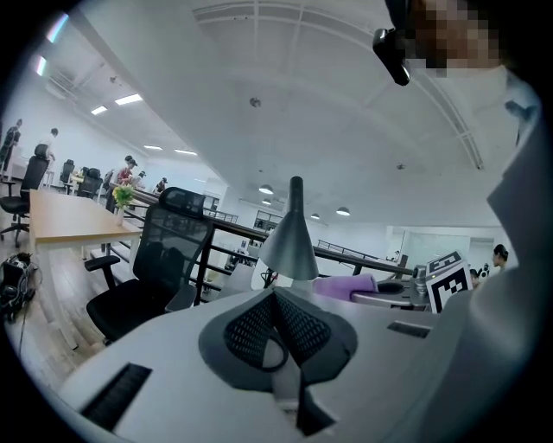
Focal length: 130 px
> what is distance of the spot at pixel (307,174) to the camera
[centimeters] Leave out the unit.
444.1
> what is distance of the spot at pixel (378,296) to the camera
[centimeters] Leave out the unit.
16.1
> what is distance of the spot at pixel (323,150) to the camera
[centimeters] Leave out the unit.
311.1
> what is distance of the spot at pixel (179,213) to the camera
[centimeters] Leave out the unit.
75.6
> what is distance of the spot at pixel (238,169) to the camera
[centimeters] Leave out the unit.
461.4
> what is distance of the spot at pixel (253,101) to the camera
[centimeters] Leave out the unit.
167.1
